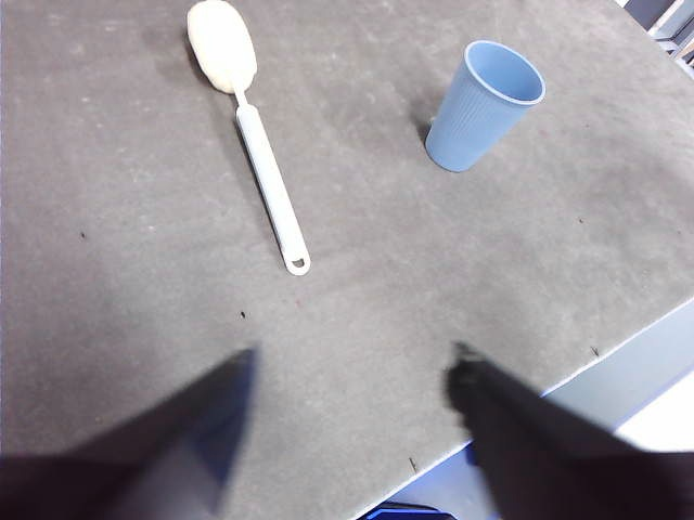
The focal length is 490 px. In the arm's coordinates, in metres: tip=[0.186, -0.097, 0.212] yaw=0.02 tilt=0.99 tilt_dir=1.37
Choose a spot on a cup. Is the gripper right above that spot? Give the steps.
Cup: at (466, 116)
Spot straight below the gripper: (248, 494)
Error right in the picture ≈ 0.152 m
Error up in the picture ≈ 0.310 m
Picture right, in the arm's axes = (cos(yaw), sin(yaw)) = (cos(0.02), sin(0.02)) = (1.000, 0.020)
Picture up, in the arm's axes = (-sin(yaw), cos(yaw)) = (-0.020, 1.000)
Move = error right × picture right + error up × picture up = 0.152 × (1.000, 0.020) + 0.310 × (-0.020, 1.000) = (0.146, 0.313) m
Target = tip + move = (0.186, -0.097) + (0.146, 0.313) = (0.332, 0.216) m
Length of the move = √(0.146² + 0.313²) = 0.345 m
Lined up (within 0.02 m)? 0.345 ≥ 0.02, so no
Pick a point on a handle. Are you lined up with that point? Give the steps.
Handle: at (295, 254)
Spot straight below the gripper: (248, 494)
Error right in the picture ≈ 0.014 m
Error up in the picture ≈ 0.171 m
Picture right, in the arm's axes = (cos(yaw), sin(yaw)) = (cos(0.02), sin(0.02)) = (1.000, 0.020)
Picture up, in the arm's axes = (-sin(yaw), cos(yaw)) = (-0.020, 1.000)
Move = error right × picture right + error up × picture up = 0.014 × (1.000, 0.020) + 0.171 × (-0.020, 1.000) = (0.011, 0.171) m
Target = tip + move = (0.186, -0.097) + (0.011, 0.171) = (0.197, 0.074) m
Length of the move = √(0.011² + 0.171²) = 0.171 m
Lined up (within 0.02 m)? 0.171 ≥ 0.02, so no
